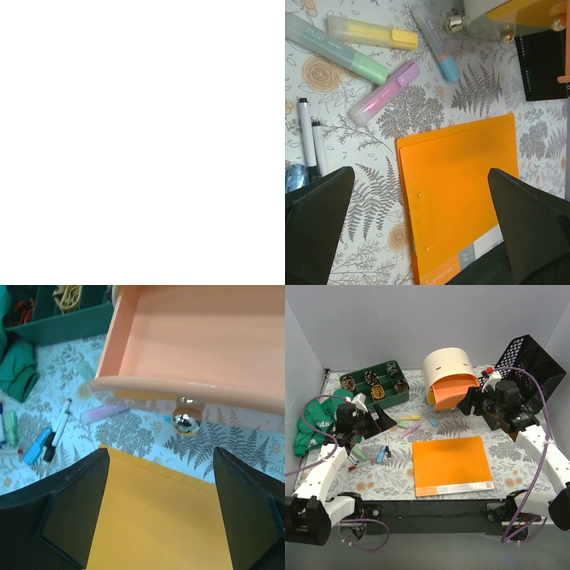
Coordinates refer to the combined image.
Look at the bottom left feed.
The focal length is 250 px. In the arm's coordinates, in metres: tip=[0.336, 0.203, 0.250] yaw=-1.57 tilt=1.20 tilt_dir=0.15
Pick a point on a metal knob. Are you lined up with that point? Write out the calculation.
Metal knob: pixel (186, 418)
Going straight down, the gripper lands at: (219, 479)
Offset right in the picture ≈ 0.010 m (measured in the arm's xy plane; from this camera angle, the point appears left of the landing spot)
Offset up in the picture ≈ 0.029 m
Picture right, in the arm's axes = (cos(yaw), sin(yaw)) = (cos(-1.57), sin(-1.57)) = (0.001, -1.000)
Picture up, in the arm's axes = (-sin(yaw), cos(yaw)) = (1.000, 0.001)
Move = offset right × picture right + offset up × picture up = 0.010 × (0.001, -1.000) + 0.029 × (1.000, 0.001) = (0.029, -0.010) m
New position = tip + move = (0.336, 0.203) + (0.029, -0.010) = (0.365, 0.193) m
Distance to move = √(0.029² + (-0.010)²) = 0.031 m
Lined up (within 0.02 m)? 0.031 ≥ 0.02, so no
